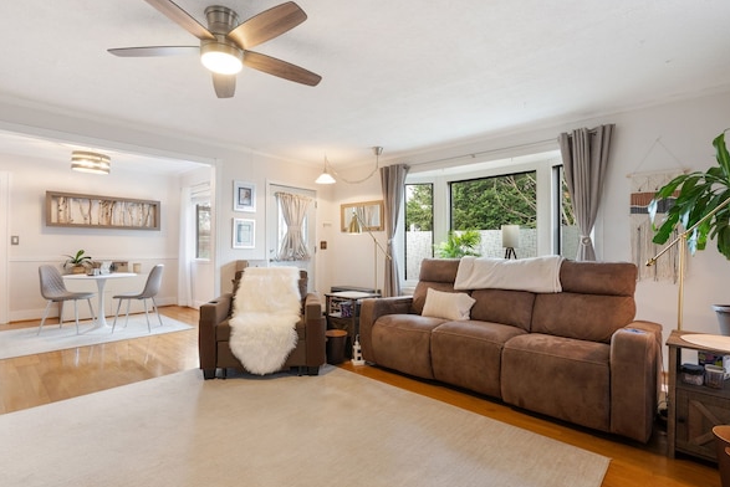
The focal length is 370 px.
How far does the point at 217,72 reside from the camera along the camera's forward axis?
90.8 inches

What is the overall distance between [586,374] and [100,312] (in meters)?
5.44

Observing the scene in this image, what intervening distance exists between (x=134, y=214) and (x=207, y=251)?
4.54 ft

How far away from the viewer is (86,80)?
293 centimetres

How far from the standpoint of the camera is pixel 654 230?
3.16 m

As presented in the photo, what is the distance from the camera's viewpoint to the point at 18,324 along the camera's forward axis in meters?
5.01

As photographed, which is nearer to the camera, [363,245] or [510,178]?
[510,178]

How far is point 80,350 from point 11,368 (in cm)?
60

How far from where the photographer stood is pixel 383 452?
6.45ft

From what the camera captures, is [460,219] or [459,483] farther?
[460,219]

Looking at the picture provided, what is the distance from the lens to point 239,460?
1861 mm

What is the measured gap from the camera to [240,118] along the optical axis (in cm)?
386

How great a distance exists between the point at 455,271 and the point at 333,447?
7.09 feet

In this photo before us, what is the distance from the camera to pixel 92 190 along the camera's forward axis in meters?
5.98

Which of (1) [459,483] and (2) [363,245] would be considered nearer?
(1) [459,483]

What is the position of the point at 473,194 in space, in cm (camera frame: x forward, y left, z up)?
(496, -145, 66)

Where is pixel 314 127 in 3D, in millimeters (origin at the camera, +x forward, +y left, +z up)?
(4131, 578, 1313)

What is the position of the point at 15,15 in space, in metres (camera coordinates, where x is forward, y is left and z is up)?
(2.09, 2.03, 1.33)

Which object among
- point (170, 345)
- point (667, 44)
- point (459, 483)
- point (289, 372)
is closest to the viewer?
point (459, 483)

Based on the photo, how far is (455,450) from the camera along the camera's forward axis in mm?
2007

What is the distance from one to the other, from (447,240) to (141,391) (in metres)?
3.85

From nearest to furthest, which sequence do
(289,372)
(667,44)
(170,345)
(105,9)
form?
(105,9)
(667,44)
(289,372)
(170,345)

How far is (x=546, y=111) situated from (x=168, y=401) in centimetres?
413
